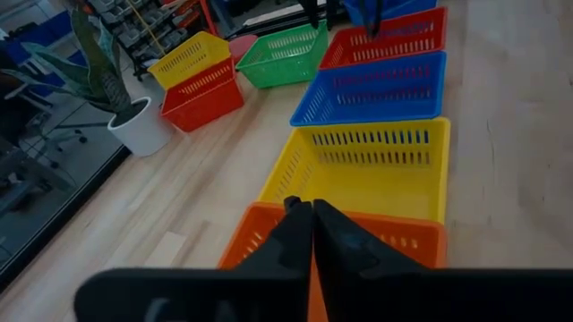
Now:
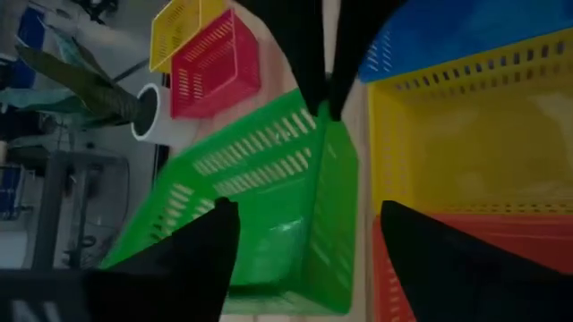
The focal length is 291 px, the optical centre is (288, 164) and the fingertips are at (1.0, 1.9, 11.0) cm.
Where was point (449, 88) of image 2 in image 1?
[347, 151]
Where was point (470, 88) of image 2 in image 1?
[360, 156]
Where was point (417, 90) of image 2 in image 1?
[326, 146]
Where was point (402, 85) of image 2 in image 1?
[316, 137]
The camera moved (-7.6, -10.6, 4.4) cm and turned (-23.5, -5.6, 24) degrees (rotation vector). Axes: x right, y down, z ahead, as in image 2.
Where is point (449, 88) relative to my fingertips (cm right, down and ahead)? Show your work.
Match in image 1: (347, 151)
Lens distortion: small
With the camera's turn undone = (347, 151) rotated by (23.5, 5.6, -24) degrees = (347, -11)
Shift in x = 347 - 449 = -102 px
Pixels from centre = 347 - 288 = 59 px
Depth = (focal length * move right - pixels from centre * move ahead) / shift = (291 * (-7.6) - 59 * 4.4) / (-102) = (-2211.6 - 259.6) / (-102) = -2471.2 / (-102) = 24.2 cm
Right of the camera = (x - centre x) * depth / focal length = (449 - 288) * 24.2 / 291 = 13.4 cm
Down from the camera = (y - centre y) * depth / focal length = (88 - 164) * 24.2 / 291 = -6.3 cm
Offset = (right, down, depth) - fingertips = (13.4, -6.3, 24.2) - (1.0, 1.9, 11.0) = (12.4, -8.2, 13.2) cm
If I closed now, would that point be between the fingertips? no
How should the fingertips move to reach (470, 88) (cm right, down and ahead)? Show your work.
Match in image 1: (360, 156)
Lens distortion: small
With the camera's turn undone = (360, 156) rotated by (23.5, 5.6, -24) degrees = (363, -13)
Shift in x = 363 - 470 = -107 px
Pixels from centre = 363 - 288 = 75 px
Depth = (focal length * move right - pixels from centre * move ahead) / shift = (291 * (-7.6) - 75 * 4.4) / (-107) = (-2211.6 - 330) / (-107) = -2541.6 / (-107) = 23.8 cm
Right of the camera ~ 15.1 cm
Down from the camera ~ -6.3 cm
Offset = (right, down, depth) - fingertips = (15.1, -6.3, 23.8) - (1.0, 1.9, 11.0) = (14.1, -8.2, 12.8) cm
If I closed now, would that point be between the fingertips? no
